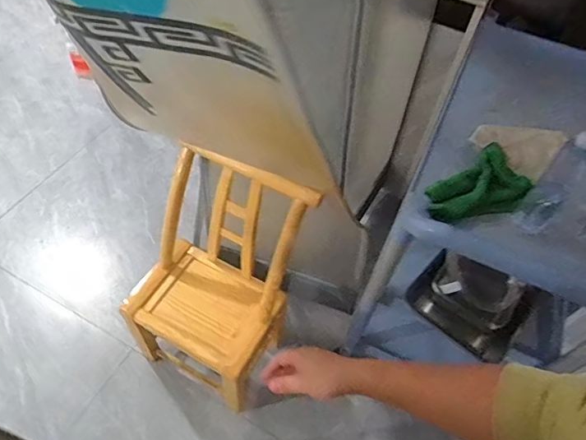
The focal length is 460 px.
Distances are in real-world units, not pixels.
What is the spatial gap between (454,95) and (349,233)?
0.517 m

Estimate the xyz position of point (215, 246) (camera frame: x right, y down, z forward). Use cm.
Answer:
(-23.3, 8.0, 140.1)

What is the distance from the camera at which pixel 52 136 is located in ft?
7.133

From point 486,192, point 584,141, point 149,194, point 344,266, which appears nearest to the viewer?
point 584,141

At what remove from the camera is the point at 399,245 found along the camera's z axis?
46.79 inches

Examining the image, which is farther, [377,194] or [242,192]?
[377,194]

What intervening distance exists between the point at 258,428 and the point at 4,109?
194.8cm

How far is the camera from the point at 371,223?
7.098 ft

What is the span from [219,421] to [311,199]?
2.737 feet

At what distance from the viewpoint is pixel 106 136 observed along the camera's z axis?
2175 mm

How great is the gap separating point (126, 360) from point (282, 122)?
1202 mm

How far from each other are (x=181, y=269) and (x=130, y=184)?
2.760 ft

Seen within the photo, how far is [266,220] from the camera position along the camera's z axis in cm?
146.3

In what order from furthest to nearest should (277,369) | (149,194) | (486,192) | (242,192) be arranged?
1. (149,194)
2. (242,192)
3. (486,192)
4. (277,369)

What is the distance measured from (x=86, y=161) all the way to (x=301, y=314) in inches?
46.09

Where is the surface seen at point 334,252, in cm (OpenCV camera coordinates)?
(12.3, 9.6, 139.7)

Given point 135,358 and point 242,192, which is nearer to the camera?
point 242,192

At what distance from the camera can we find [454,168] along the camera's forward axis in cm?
116.2

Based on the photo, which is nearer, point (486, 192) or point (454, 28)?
point (486, 192)

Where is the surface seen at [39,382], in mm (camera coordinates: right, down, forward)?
(-831, 533, 1508)

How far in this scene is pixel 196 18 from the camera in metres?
0.461

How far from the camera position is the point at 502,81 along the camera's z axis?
1.327m

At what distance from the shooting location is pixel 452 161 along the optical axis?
1.167 m
